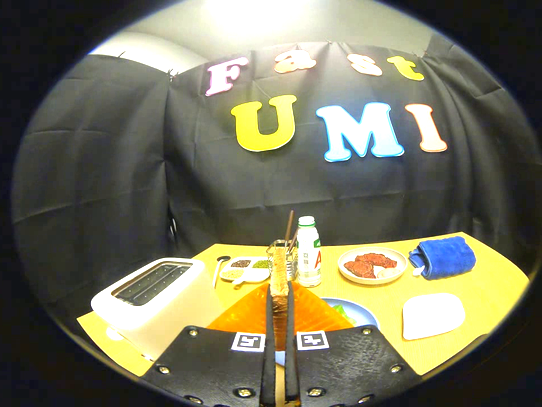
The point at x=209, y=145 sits 85.0 cm from the camera.
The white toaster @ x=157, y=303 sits 15.6 cm from the camera.
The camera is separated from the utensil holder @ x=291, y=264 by 46.9 cm.
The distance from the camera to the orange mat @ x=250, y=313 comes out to 9.0 cm.
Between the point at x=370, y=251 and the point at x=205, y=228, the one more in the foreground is the point at x=370, y=251.
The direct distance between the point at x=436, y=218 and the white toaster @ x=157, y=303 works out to 100.7 cm.
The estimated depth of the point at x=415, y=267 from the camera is 36.8 cm.
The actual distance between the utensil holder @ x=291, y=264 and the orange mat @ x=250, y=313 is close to 40.2 cm.
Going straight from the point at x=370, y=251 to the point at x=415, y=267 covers 17.4 cm.
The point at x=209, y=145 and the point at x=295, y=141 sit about 42.4 cm from each other.
